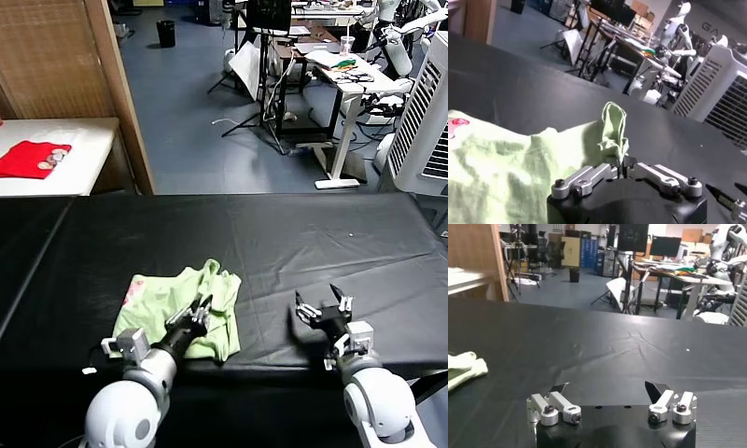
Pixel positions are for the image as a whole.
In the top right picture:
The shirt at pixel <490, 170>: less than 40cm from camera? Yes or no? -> yes
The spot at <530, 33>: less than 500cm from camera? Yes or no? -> yes
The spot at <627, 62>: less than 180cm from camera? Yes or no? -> no
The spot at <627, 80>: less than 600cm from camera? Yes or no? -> yes
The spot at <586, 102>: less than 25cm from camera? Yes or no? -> no
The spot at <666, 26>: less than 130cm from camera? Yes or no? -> no
